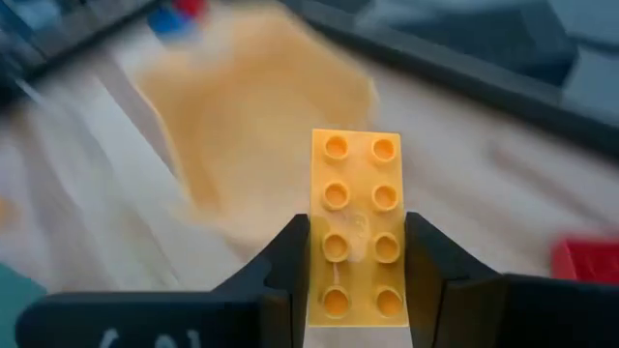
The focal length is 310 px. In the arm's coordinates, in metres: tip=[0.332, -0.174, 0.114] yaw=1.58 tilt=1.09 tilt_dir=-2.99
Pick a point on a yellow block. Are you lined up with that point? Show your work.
Yellow block: at (357, 227)
Where the gripper would land if it went straight down: (344, 230)
Error right in the picture ~ 0.006 m
Error up in the picture ~ -0.006 m
Picture right, in the arm's axes = (cos(yaw), sin(yaw)) = (cos(1.58), sin(1.58)) = (-0.009, 1.000)
Picture up, in the arm's axes = (-sin(yaw), cos(yaw)) = (-1.000, -0.009)
Move = error right * picture right + error up * picture up = 0.006 * (-0.009, 1.000) + (-0.006) * (-1.000, -0.009) = (0.006, 0.006) m
Target = tip + move = (0.332, -0.174) + (0.006, 0.006) = (0.338, -0.168) m
Distance to move = sqrt(0.006**2 + 0.006**2) = 0.008 m
Lined up (within 0.02 m)? 0.008 < 0.02, so yes
